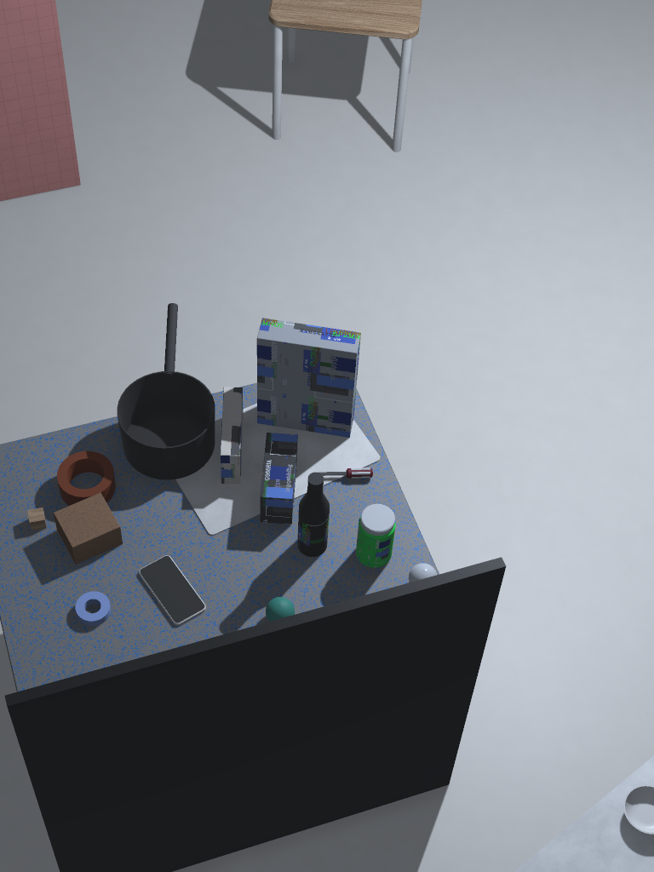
How much distance separates the camera from the jar @ (375, 536)? Round it.
Answer: about 2.8 m
Looking at this photo, what's the depth of pixel (59, 851)? Round it.
Answer: about 2.8 m
What is the range offset of pixel (470, 83) behind the pot @ (167, 418)? Round it.
Answer: about 1.6 m
Looking at this photo, what's the depth of the box @ (278, 478)? Round it.
Answer: about 2.9 m
What depth would a depth sensor at the camera report for pixel (231, 7)? Round it.
Answer: about 4.9 m
What's the camera depth reading for pixel (373, 621)? Round it.
Answer: about 2.5 m
Can you estimate how far the pot @ (167, 418) is from the jar @ (375, 536)? Round it.
Answer: about 0.6 m
I'm wondering how far pixel (58, 483) is from the box @ (278, 478). Round it.
Answer: about 0.4 m
